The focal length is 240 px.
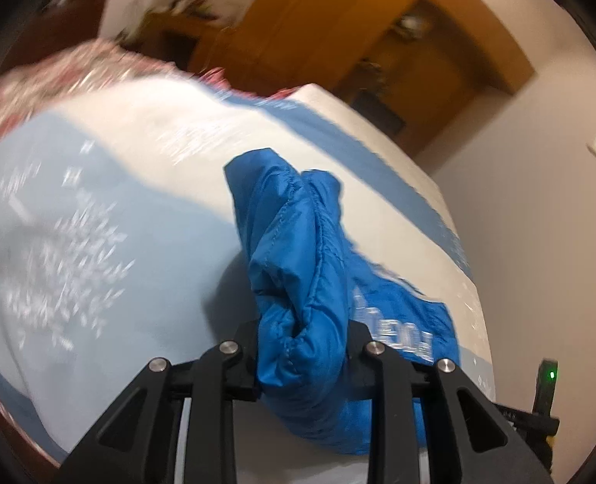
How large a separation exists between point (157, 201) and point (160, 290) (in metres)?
0.12

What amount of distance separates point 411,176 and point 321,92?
619 millimetres

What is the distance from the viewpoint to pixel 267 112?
21.36 inches

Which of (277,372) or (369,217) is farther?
(369,217)

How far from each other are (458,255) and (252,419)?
3.138ft

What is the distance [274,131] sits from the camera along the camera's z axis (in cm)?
49.6

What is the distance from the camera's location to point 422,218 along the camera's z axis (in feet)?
2.42

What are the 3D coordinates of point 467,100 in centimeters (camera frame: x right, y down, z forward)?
(169.8, -145.7, 159.7)

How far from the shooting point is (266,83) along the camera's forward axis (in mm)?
1645

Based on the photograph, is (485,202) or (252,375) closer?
(252,375)

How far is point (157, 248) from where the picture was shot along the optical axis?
0.741 feet

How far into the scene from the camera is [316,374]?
6.9 centimetres

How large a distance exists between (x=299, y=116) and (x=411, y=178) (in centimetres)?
64.2

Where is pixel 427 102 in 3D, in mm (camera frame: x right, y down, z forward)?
(1256, -1383, 1763)

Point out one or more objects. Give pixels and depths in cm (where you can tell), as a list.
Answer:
- jacket [297,263]: 9.0 cm
- red-patterned quilt [70,70]
- bed [108,225]: 20.2 cm

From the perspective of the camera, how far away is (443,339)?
0.32m

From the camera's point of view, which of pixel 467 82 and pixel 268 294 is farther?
pixel 467 82

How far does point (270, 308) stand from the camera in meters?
0.09
